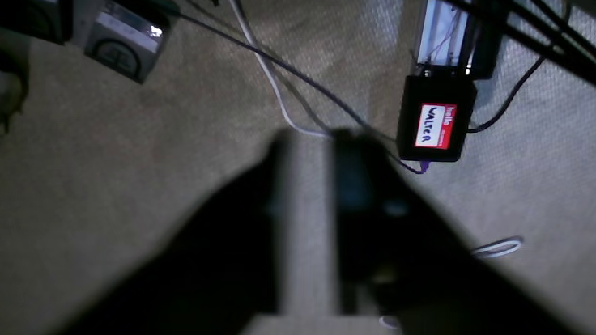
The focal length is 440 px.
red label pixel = (436, 125)
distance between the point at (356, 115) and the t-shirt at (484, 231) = no t-shirt visible
